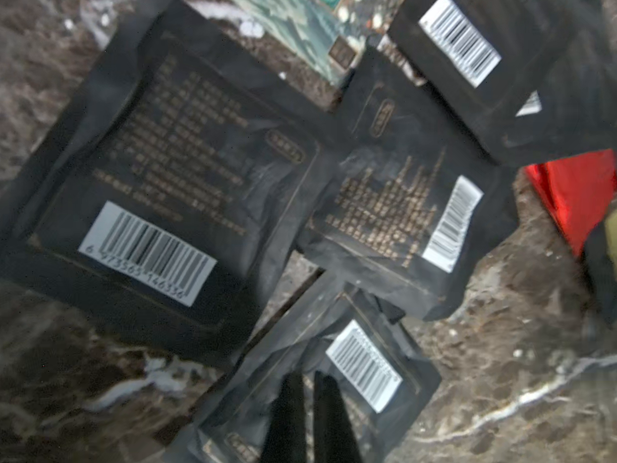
* **pixel (200, 162) vs the black sachet at pixel (365, 365) closest:** pixel (200, 162)
* **pixel (533, 264) vs pixel (333, 39) closest:** pixel (333, 39)
* **pixel (274, 354) vs pixel (485, 378) closest:** pixel (274, 354)
* **estimated 3D distance, the black sachet at pixel (365, 365) to pixel (485, 378) (centimetres):** 7.2
* **estimated depth of pixel (359, 238) (centimetres):** 12.6
* **depth at pixel (212, 426) (centimetres):** 11.9
* **pixel (359, 238) to pixel (533, 264) straight line (centimetres):** 11.1
